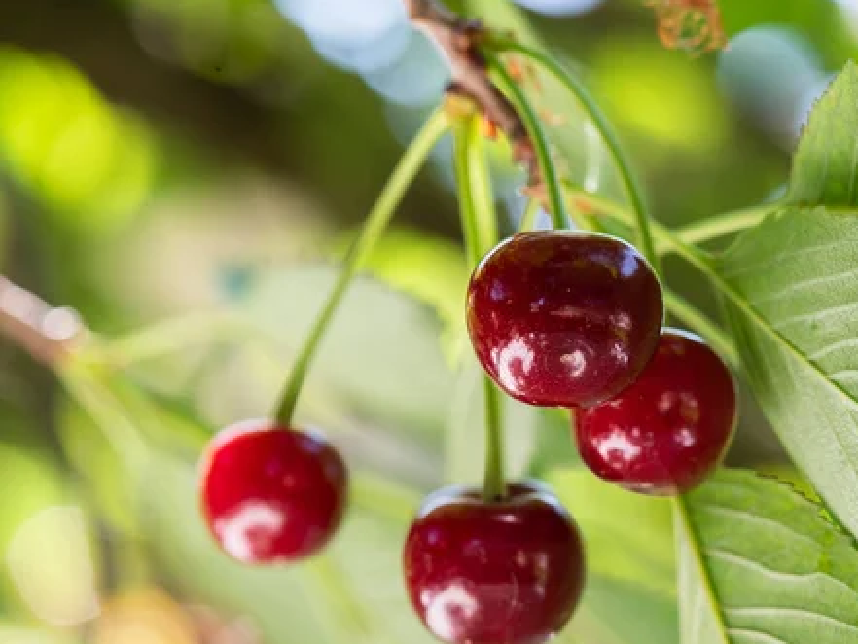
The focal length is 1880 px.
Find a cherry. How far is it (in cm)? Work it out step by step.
Position in the image: (565, 316)
Opposite edges: (467, 318), (662, 316)
Apparent size = √((662 - 467)² + (318 - 316)²) = 195 px
Physical size ≈ 2.0 cm
Depth = focal length × physical size / apparent size = 1880 × 2.0 / 195 = 19.3 cm
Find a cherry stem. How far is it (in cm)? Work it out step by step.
Position in the image: (477, 248)
Opposite edges: (469, 115), (497, 497)
Apparent size = √((497 - 469)² + (497 - 115)²) = 383 px
Physical size ≈ 4.8 cm
Depth = focal length × physical size / apparent size = 1880 × 4.8 / 383 = 23.6 cm
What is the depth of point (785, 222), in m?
0.204
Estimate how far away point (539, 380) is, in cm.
19.2
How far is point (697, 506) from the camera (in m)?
0.224
